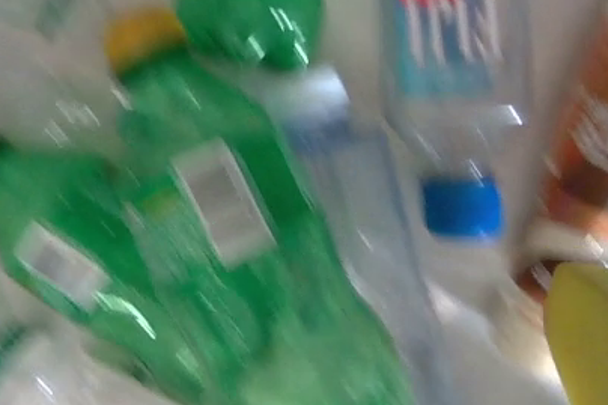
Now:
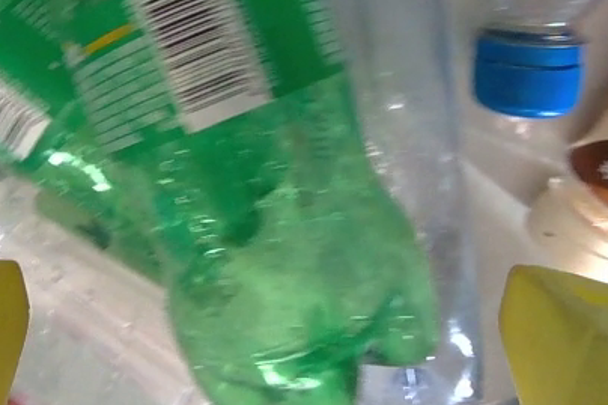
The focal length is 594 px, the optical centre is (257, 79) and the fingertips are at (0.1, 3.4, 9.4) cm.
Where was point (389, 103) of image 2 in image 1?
[361, 237]
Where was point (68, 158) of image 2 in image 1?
[117, 304]
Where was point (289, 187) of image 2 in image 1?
[293, 308]
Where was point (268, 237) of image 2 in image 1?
[281, 349]
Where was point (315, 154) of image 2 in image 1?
[310, 281]
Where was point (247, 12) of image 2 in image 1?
[250, 179]
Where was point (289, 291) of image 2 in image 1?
[300, 391]
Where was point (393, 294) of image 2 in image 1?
[375, 385]
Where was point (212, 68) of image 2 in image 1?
[231, 220]
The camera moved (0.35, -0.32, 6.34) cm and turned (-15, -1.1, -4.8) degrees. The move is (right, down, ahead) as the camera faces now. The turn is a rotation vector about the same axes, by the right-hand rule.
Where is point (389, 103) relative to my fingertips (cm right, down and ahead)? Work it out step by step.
Match in image 1: (361, 237)
Lens distortion: small
Without the rotation = (361, 237) rotated by (15, 1.1, 4.8) degrees = (362, 87)
Parallax in x = 362 - 389 = -27 px
Pixels from centre = 362 - 257 = 105 px
Depth = (focal length × move right - pixels from centre × move ahead) / parallax = (594 × 0.35 - 105 × 6.34) / (-27) = (207.9 - 665.7) / (-27) = -457.8 / (-27) = 17.0 cm
Right of the camera = (x - centre x) × depth / focal length = (389 - 257) × 17.0 / 594 = 3.8 cm
Down from the camera = (y - centre y) × depth / focal length = (103 - 79) × 17.0 / 594 = 0.7 cm
From the fingertips = (right, down, depth) - fingertips = (3.8, 0.7, 17.0) - (0.1, 3.4, 9.4) = (3.7, -2.7, 7.6) cm
Between the fingers? no
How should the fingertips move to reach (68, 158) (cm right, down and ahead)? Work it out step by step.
Match in image 1: (117, 304)
Lens distortion: small
Without the rotation = (117, 304) rotated by (15, 1.1, 4.8) degrees = (126, 127)
Parallax in x = 126 - 68 = 58 px
Pixels from centre = 126 - 257 = -131 px
Depth = (focal length × move right - pixels from centre × move ahead) / parallax = (594 × 0.35 - (-131) × 6.34) / 58 = (207.9 - (-830.54)) / 58 = 1038.44 / 58 = 17.9 cm
Right of the camera = (x - centre x) × depth / focal length = (68 - 257) × 17.9 / 594 = -5.7 cm
Down from the camera = (y - centre y) × depth / focal length = (158 - 79) × 17.9 / 594 = 2.4 cm
From the fingertips = (right, down, depth) - fingertips = (-5.7, 2.4, 17.9) - (0.1, 3.4, 9.4) = (-5.8, -1.0, 8.5) cm
Between the fingers? no
